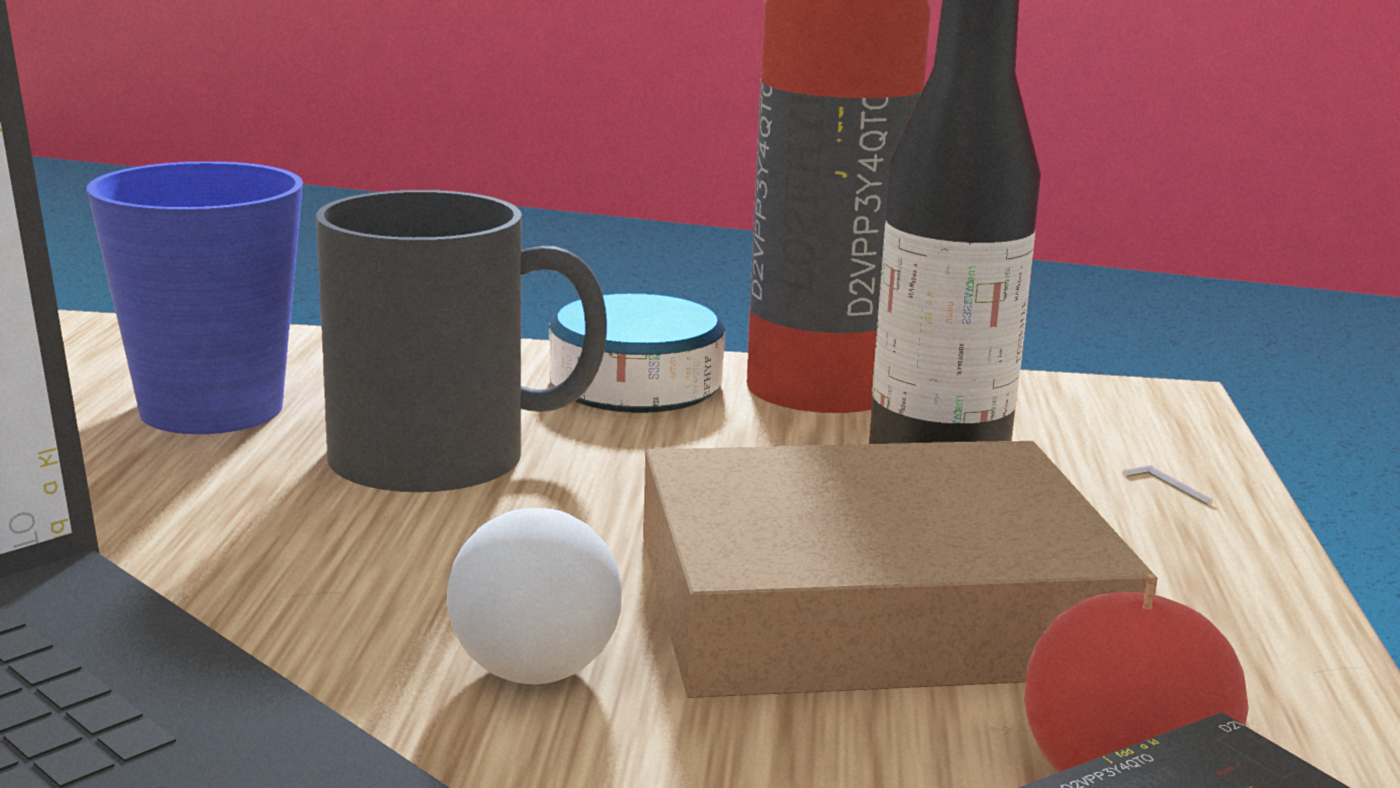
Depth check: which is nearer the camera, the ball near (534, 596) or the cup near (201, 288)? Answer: The nearer one is the ball.
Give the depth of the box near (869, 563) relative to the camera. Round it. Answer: The box near (869, 563) sits about 55 cm away.
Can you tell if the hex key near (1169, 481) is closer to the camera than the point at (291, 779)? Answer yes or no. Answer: no
